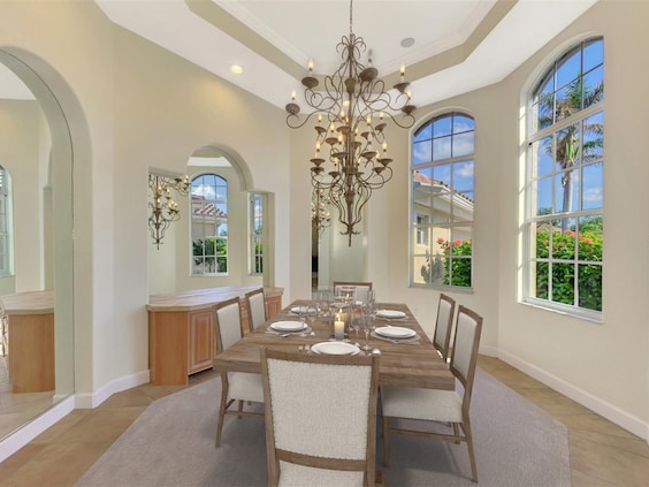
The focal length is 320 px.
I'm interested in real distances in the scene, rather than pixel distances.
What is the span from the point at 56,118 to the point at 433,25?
11.8 feet

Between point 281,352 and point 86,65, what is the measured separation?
2.88 meters

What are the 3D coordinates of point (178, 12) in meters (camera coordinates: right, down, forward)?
(-1.24, -1.97, 2.69)

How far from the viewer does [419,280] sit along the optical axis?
471 cm

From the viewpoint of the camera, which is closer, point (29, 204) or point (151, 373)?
point (29, 204)

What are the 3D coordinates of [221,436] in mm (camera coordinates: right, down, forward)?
(-718, 1344, 2198)

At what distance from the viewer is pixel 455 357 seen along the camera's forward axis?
2.20m

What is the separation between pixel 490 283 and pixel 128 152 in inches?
167

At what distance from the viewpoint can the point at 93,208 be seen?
2.62 meters

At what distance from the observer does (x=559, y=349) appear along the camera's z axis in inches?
118

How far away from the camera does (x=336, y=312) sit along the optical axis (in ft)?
6.88

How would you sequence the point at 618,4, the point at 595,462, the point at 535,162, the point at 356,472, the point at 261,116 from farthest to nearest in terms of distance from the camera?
the point at 261,116 → the point at 535,162 → the point at 618,4 → the point at 595,462 → the point at 356,472

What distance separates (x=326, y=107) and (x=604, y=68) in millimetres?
3076

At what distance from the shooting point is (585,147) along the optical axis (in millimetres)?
2919

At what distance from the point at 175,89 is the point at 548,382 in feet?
15.5

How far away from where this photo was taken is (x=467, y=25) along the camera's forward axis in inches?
128

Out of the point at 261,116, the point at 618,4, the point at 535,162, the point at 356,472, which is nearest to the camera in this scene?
the point at 356,472

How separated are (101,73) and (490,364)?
483 cm

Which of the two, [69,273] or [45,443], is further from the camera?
[69,273]

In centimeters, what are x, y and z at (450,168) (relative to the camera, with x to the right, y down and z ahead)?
(174, -104, 443)

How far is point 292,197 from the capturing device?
467cm

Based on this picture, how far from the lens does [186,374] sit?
306 centimetres

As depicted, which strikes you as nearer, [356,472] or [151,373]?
[356,472]
